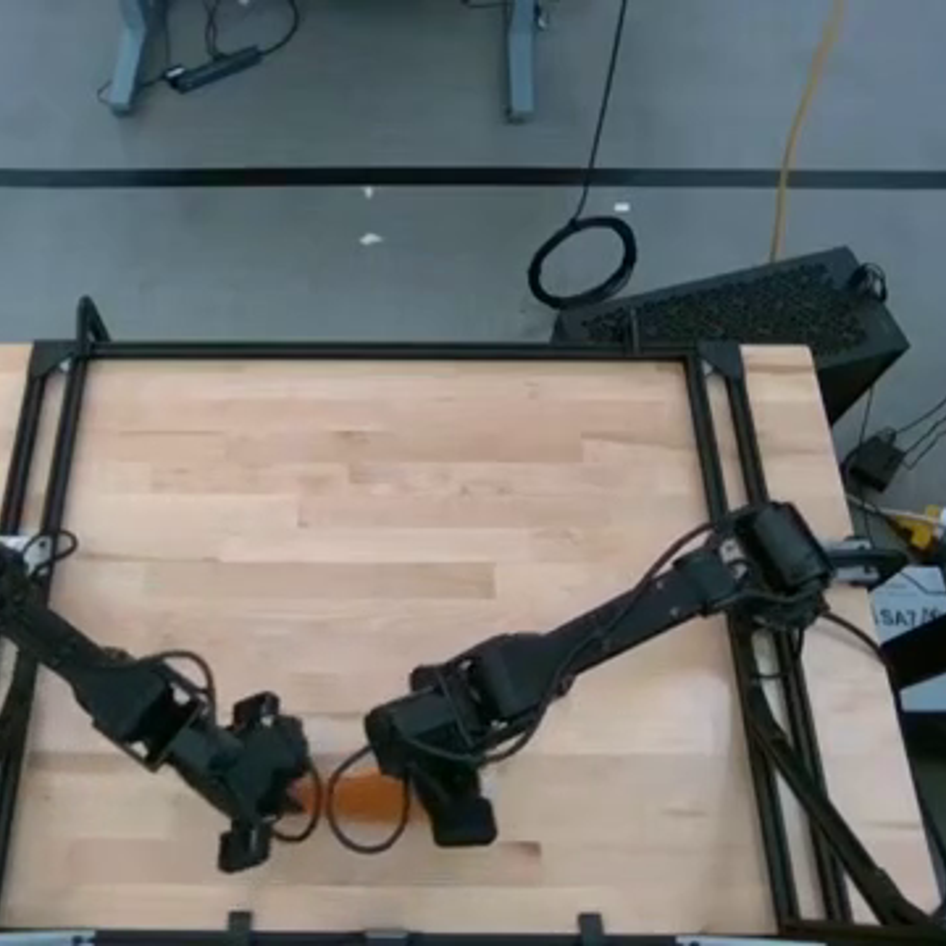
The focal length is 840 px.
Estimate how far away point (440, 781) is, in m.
0.823
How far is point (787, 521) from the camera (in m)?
0.679
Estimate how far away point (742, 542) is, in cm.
69.7
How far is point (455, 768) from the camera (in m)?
0.815
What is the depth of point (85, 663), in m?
0.713
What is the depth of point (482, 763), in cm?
82.7
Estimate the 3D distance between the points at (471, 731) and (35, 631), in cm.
37.6
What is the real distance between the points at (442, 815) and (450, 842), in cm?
2.4
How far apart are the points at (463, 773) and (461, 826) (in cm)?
5.6
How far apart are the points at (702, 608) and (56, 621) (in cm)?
52.1
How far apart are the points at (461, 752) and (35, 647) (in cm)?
39.6
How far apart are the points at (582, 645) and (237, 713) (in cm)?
40.0
